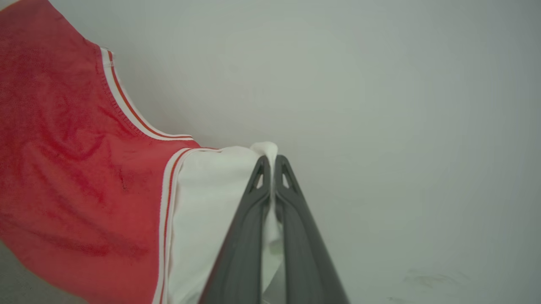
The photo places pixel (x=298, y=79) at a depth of 27.6 cm.
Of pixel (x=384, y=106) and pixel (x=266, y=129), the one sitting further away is pixel (x=266, y=129).
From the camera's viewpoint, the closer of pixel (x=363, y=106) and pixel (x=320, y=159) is pixel (x=363, y=106).
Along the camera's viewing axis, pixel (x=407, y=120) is 27.2 cm out.
